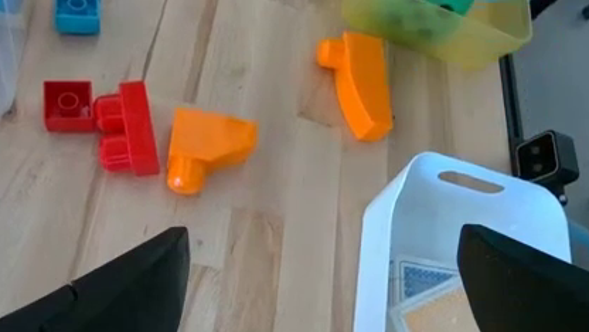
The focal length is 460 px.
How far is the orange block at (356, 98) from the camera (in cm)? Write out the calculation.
Real size ≈ 10.1 cm
Endpoints: (347, 31), (362, 139)
Size in the image = √((362 - 347)² + (139 - 31)²) = 109 px
Distance from the camera = focal length × real size / size in the image = 460 × 10.1 / 109 = 42.6 cm
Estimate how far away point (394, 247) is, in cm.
36.9
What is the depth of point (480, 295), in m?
0.10
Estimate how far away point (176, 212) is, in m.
0.34
